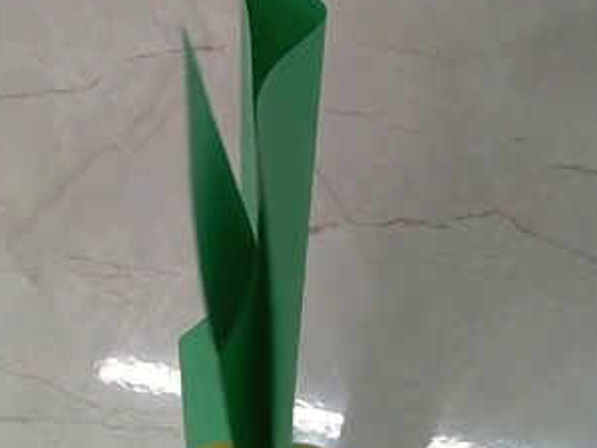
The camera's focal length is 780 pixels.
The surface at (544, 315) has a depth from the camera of 18.6 cm.
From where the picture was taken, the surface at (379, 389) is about 20.3 cm away.
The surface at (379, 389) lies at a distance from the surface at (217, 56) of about 9.5 cm.
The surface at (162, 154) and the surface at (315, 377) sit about 7.2 cm from each other.
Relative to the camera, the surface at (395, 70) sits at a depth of 18.6 cm.
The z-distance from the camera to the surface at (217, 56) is 19.9 cm.
